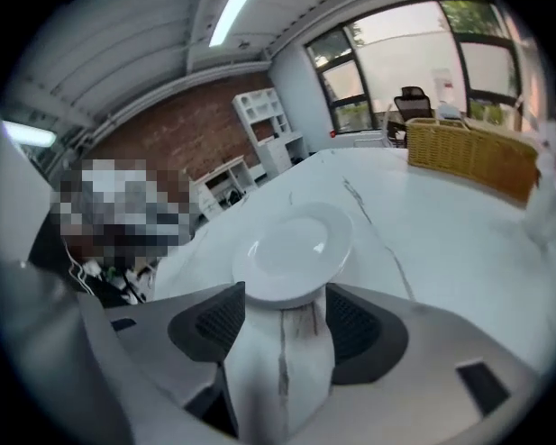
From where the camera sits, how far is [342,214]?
17.6cm

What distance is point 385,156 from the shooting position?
0.926ft

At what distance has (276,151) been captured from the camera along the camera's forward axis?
8.878 feet

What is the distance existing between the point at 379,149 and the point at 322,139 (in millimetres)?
3105

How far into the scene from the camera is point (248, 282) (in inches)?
5.98

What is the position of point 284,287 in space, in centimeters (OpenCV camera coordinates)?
(0.6, 6.8, 13.4)

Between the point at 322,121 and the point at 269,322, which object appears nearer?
the point at 269,322

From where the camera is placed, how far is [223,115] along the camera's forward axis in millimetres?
2315

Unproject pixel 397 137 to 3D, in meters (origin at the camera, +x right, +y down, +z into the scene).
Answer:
(1.631, -1.163, 1.274)

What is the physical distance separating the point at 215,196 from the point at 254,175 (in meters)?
1.03

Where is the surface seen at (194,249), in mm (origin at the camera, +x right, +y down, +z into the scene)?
(-188, 62, 277)

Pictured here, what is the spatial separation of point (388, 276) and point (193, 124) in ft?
10.97

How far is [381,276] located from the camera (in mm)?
108

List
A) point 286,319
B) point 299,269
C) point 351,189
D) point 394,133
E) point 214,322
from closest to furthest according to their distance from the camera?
point 214,322, point 286,319, point 299,269, point 351,189, point 394,133

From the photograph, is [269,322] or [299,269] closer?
[269,322]

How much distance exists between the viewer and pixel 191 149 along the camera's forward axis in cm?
226.7

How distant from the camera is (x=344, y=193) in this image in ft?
0.76

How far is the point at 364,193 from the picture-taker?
20.8 cm

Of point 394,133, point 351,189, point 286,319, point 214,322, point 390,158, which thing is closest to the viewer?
point 214,322

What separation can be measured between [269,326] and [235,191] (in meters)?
2.22

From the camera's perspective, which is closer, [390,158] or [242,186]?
[390,158]

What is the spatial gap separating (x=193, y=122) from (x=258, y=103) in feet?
4.69

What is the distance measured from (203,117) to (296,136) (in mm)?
2104
